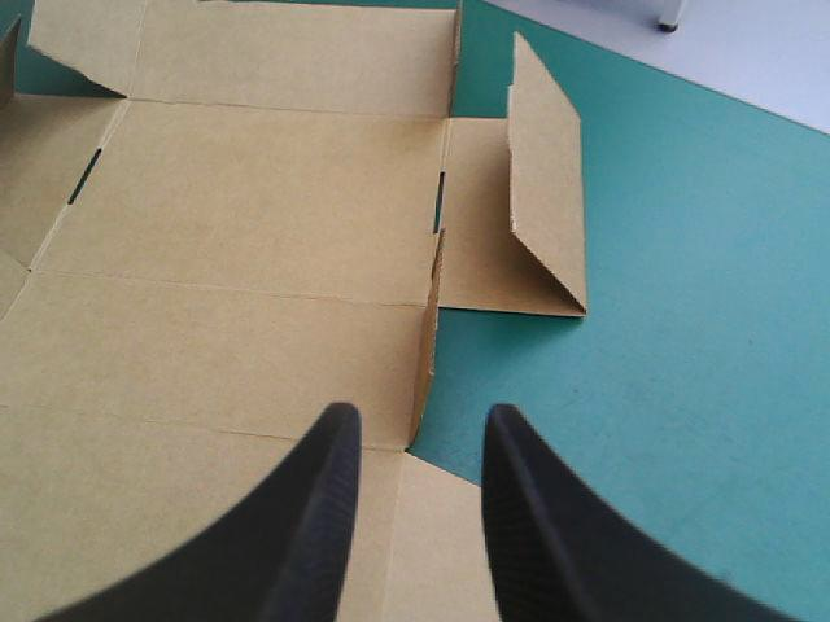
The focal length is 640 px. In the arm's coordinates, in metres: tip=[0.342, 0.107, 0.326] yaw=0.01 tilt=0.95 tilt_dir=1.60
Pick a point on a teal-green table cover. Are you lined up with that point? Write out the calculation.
Teal-green table cover: pixel (700, 337)
Where the gripper would land if it went straight down: (424, 612)
Gap right in the picture ≈ 0.174 m
Gap up in the picture ≈ 0.156 m
Picture right, in the arm's axes = (cos(yaw), sin(yaw)) = (cos(0.01), sin(0.01)) = (1.000, 0.010)
Picture up, in the arm's axes = (-sin(yaw), cos(yaw)) = (-0.010, 1.000)
Move = gap right · picture right + gap up · picture up = 0.174 · (1.000, 0.010) + 0.156 · (-0.010, 1.000) = (0.172, 0.158) m
New position = tip + move = (0.342, 0.107) + (0.172, 0.158) = (0.514, 0.265) m
Length of the move = √(0.172² + 0.158²) = 0.234 m
Lined up (within 0.02 m)? 0.234 ≥ 0.02, so no
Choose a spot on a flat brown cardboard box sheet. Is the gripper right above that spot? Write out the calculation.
Flat brown cardboard box sheet: pixel (260, 206)
Where the gripper would land if it went straight down: (424, 612)
Gap right in the picture ≈ -0.122 m
Gap up in the picture ≈ 0.266 m
Picture right, in the arm's axes = (cos(yaw), sin(yaw)) = (cos(0.01), sin(0.01)) = (1.000, 0.010)
Picture up, in the arm's axes = (-sin(yaw), cos(yaw)) = (-0.010, 1.000)
Move = gap right · picture right + gap up · picture up = -0.122 · (1.000, 0.010) + 0.266 · (-0.010, 1.000) = (-0.125, 0.265) m
New position = tip + move = (0.342, 0.107) + (-0.125, 0.265) = (0.217, 0.372) m
Length of the move = √((-0.125)² + 0.265²) = 0.293 m
Lined up (within 0.02 m)? 0.293 ≥ 0.02, so no
